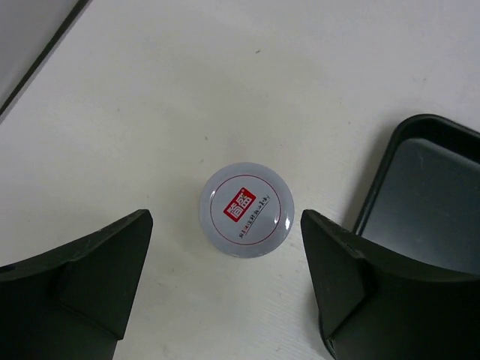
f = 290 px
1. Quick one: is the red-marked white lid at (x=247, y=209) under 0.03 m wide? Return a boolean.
false
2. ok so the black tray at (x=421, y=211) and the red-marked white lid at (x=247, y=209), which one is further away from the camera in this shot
black tray
